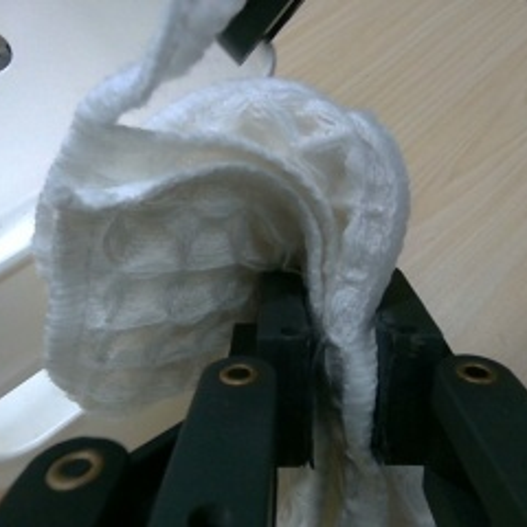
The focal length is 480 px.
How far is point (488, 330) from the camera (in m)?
0.228
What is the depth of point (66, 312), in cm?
8.9
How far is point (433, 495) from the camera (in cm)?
7.3
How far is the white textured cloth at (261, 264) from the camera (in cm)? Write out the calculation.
Actual size ≈ 6.4 cm
Opposite edges: (44, 277), (397, 256)
Apparent size = sqrt((397 - 44)^2 + (277 - 256)^2) = 354 px
Distance = focal length * actual size / apparent size = 480 * 6.4 / 354 = 8.7 cm
